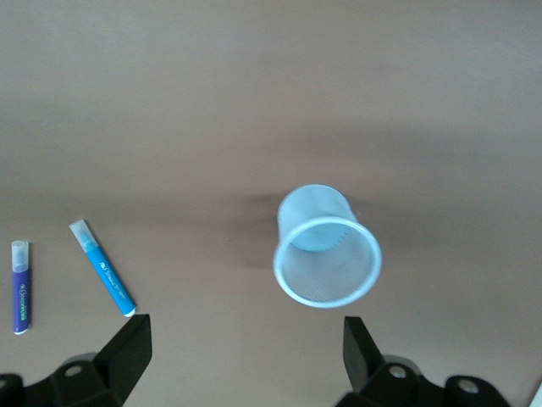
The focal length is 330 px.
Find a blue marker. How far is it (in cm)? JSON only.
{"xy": [96, 258], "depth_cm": 37.7}
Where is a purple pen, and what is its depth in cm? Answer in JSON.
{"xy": [19, 248], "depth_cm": 37.2}
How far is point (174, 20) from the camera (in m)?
0.297
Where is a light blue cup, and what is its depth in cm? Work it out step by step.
Position in the image: (328, 258)
Endpoints: (327, 186), (327, 307)
Apparent span = 307 - 186 = 121 px
Actual span ≈ 12.2 cm
Depth = focal length · actual span / apparent span = 330 · 12.2 / 121 = 33.3 cm
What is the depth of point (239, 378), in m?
0.456
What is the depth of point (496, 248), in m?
0.384
